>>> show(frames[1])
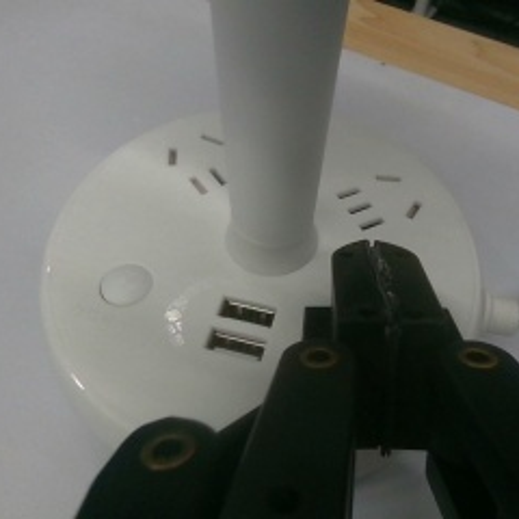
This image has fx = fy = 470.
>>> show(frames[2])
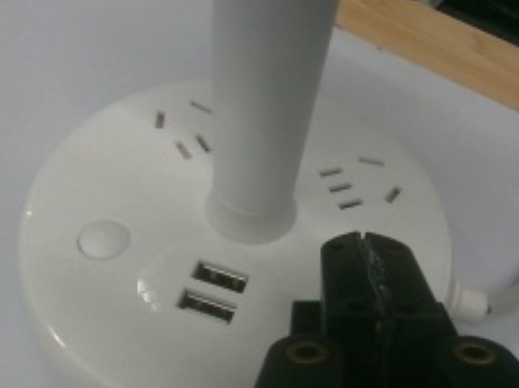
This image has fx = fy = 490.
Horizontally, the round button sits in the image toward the left.
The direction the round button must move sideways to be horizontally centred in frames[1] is right.
